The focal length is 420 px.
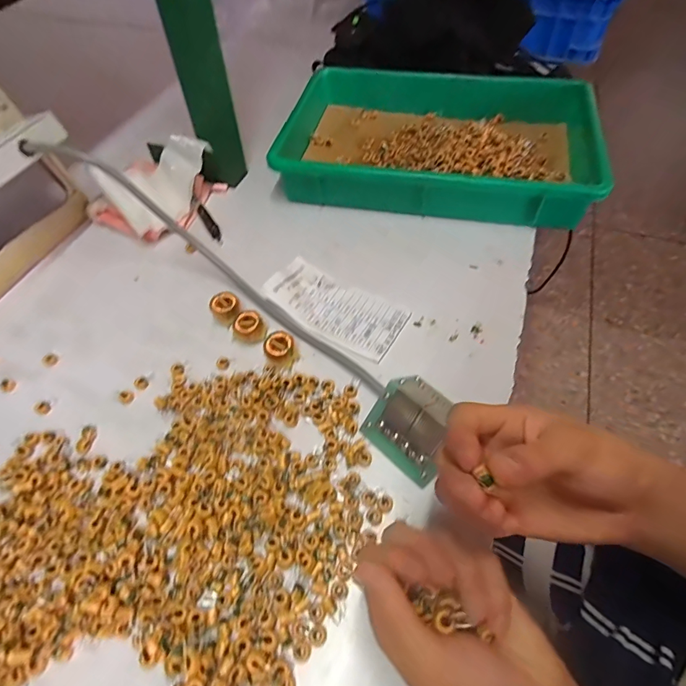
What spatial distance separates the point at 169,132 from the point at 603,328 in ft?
4.163

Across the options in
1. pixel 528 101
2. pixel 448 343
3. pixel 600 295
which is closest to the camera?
pixel 448 343

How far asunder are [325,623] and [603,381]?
1.189 m

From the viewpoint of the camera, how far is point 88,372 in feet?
1.289

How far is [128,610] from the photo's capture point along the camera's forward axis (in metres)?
0.268

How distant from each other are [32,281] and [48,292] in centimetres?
2.8

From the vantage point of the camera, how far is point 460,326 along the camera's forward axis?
1.326ft

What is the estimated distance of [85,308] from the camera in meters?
0.443

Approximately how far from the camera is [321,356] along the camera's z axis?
15.42 inches

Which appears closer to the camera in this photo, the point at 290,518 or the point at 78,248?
the point at 290,518

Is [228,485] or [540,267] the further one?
[540,267]

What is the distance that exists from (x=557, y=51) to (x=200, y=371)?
2.581ft

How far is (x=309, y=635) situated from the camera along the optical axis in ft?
0.863

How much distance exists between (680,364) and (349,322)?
1252mm

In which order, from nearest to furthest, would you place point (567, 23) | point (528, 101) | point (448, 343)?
1. point (448, 343)
2. point (528, 101)
3. point (567, 23)

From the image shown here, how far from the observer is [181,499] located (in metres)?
0.307

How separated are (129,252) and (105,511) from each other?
29.8cm

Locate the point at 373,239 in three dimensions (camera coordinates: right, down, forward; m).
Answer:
(0.034, -0.117, 0.477)

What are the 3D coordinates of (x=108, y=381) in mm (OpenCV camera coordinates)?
(-217, 36, 387)

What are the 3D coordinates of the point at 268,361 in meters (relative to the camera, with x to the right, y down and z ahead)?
(-0.068, 0.017, 0.381)

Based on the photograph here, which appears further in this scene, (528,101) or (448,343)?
(528,101)

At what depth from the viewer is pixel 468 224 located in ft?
1.600

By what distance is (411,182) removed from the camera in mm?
459
